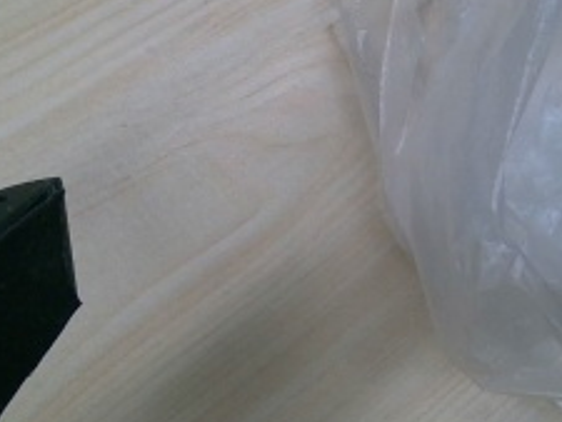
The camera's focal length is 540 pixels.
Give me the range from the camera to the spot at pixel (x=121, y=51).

approximately 16.5 cm

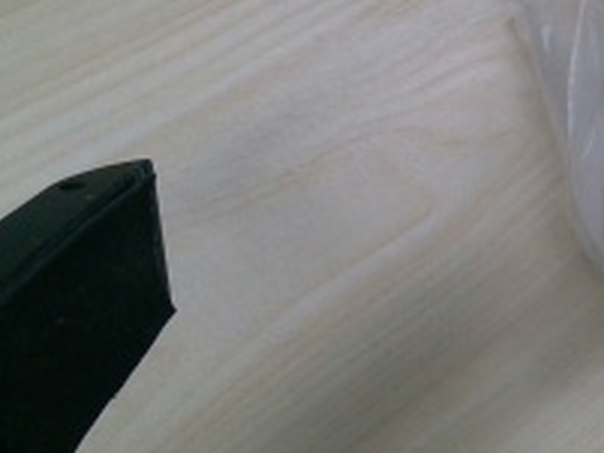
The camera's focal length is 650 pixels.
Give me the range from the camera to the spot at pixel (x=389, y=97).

approximately 17.8 cm

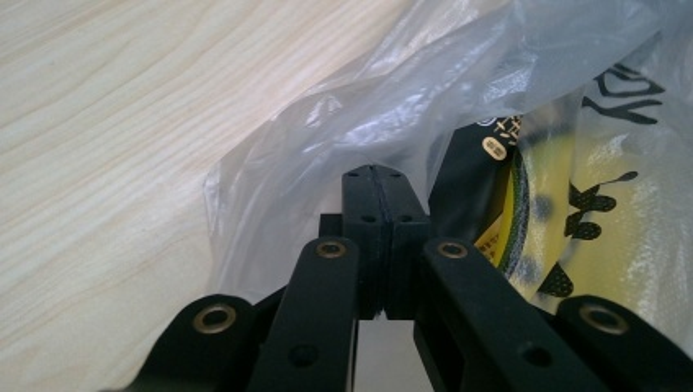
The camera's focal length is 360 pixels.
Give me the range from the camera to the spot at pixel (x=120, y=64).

approximately 20.4 cm

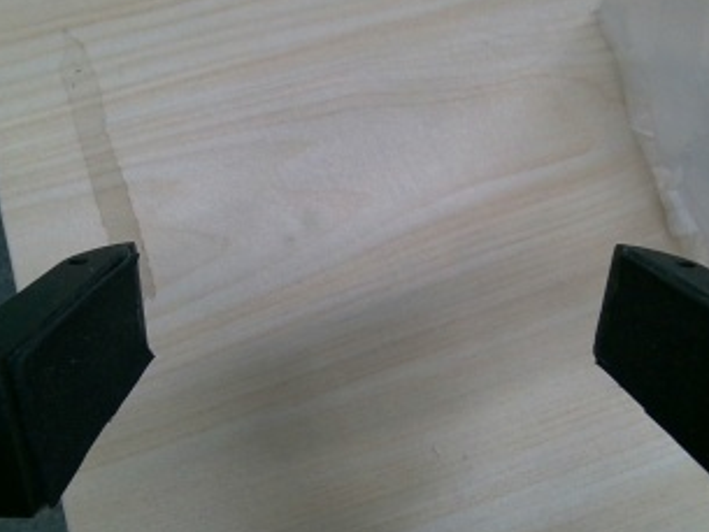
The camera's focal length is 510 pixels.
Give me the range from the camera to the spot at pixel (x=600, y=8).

approximately 16.7 cm

